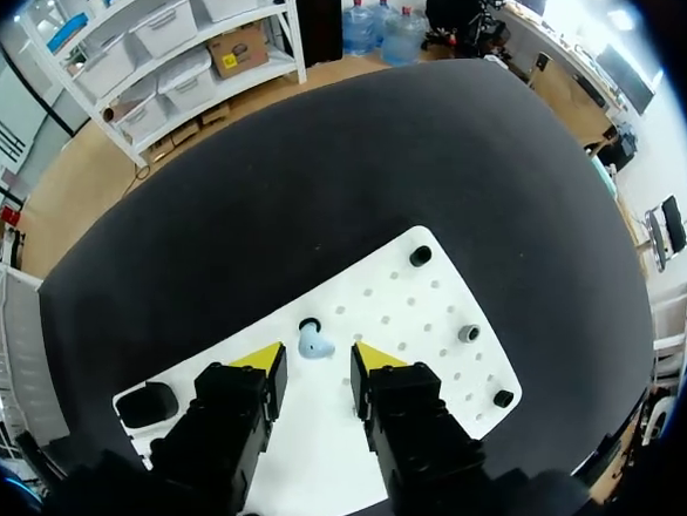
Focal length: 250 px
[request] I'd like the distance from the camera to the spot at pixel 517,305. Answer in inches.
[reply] Around 6.1in.
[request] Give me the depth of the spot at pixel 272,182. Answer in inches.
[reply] Around 7.1in.
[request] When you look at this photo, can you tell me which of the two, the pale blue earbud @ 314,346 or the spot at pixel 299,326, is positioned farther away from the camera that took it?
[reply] The spot at pixel 299,326.
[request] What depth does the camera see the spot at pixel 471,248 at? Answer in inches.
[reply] Around 6.6in.
